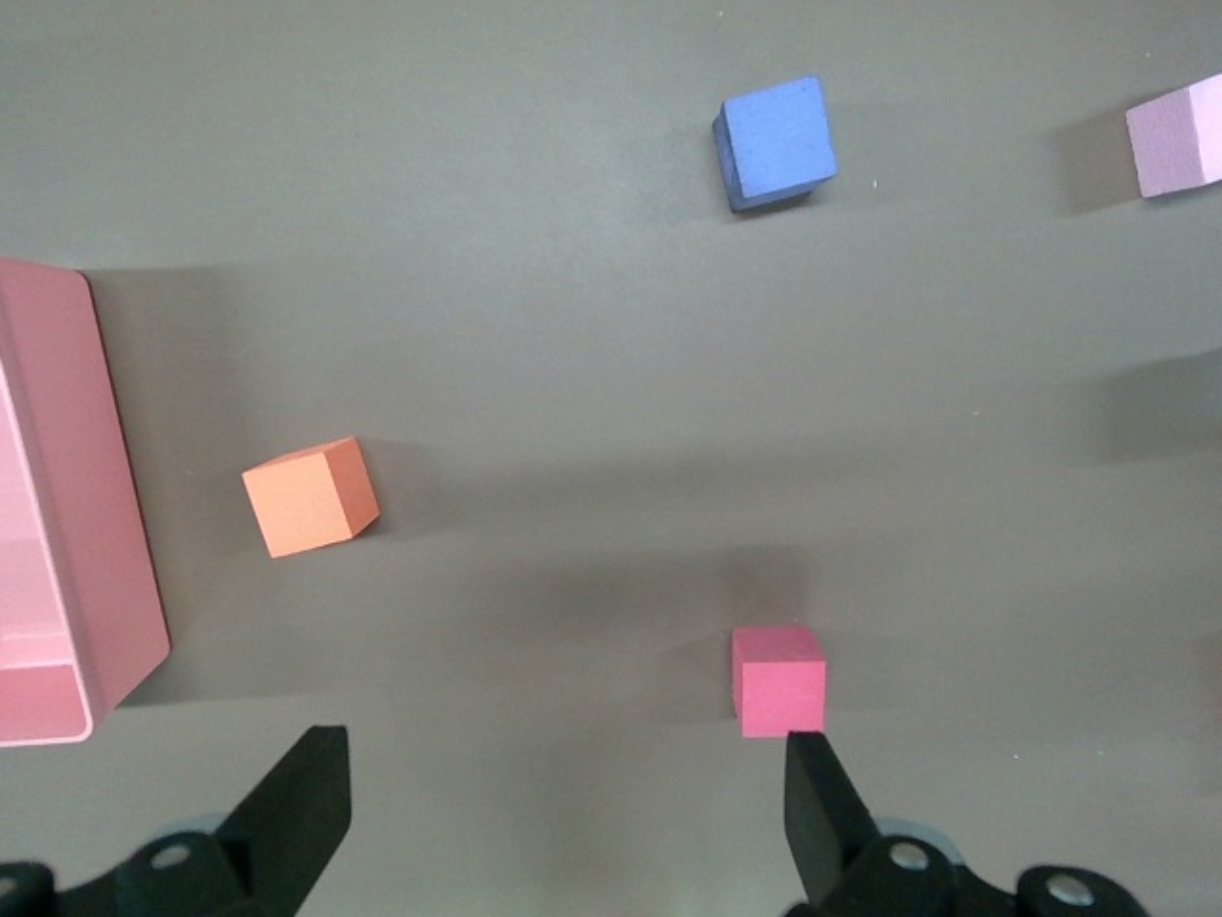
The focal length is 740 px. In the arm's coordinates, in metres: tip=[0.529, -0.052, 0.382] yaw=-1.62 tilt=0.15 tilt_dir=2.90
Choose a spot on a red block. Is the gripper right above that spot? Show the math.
Red block: pixel (778, 660)
Where the gripper would land: (617, 426)
Gap right in the picture ≈ 0.112 m
Gap up in the picture ≈ -0.160 m
Picture right, in the arm's axes = (cos(yaw), sin(yaw)) = (cos(-1.62), sin(-1.62)) = (-0.049, -0.999)
Picture up, in the arm's axes = (-sin(yaw), cos(yaw)) = (0.999, -0.049)
Move = gap right · picture right + gap up · picture up = 0.112 · (-0.049, -0.999) + (-0.160) · (0.999, -0.049) = (-0.165, -0.104) m
Goal = tip + move = (0.529, -0.052) + (-0.165, -0.104) = (0.364, -0.156) m
Length of the move = √((-0.165)² + (-0.104)²) = 0.195 m
Lined up (within 0.02 m)? 0.195 ≥ 0.02, so no
